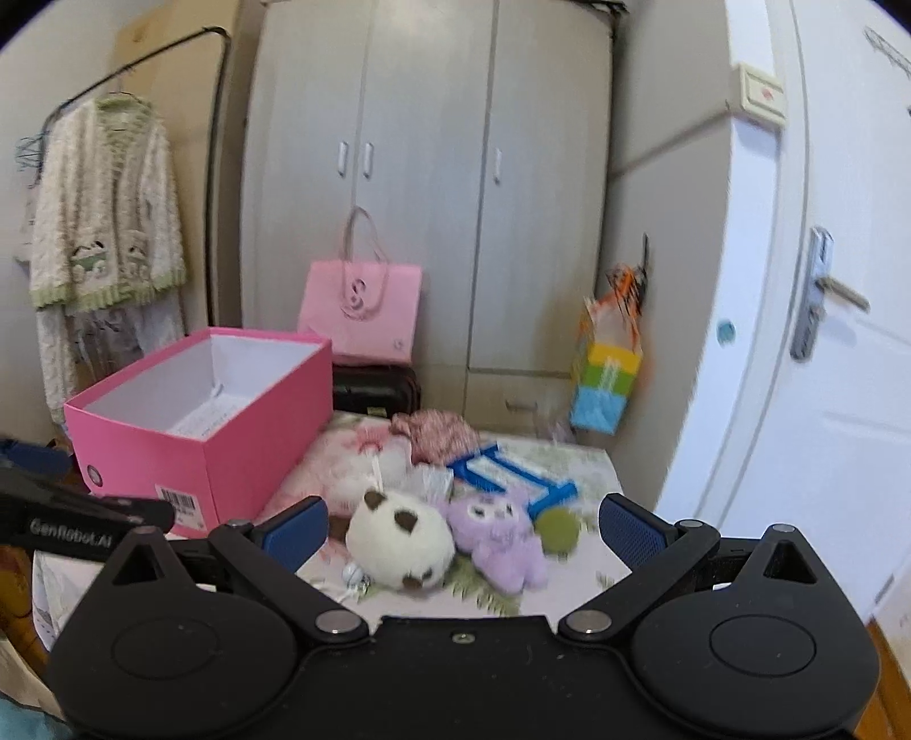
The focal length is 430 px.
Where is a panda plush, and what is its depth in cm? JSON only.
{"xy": [399, 541], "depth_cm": 28.2}
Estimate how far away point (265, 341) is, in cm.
52.8
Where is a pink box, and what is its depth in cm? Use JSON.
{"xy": [165, 414], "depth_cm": 45.1}
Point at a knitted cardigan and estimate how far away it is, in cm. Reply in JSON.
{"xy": [128, 222], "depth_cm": 88.4}
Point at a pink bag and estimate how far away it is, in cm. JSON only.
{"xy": [358, 304], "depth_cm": 105.5}
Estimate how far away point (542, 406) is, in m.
1.320
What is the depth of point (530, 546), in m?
0.328
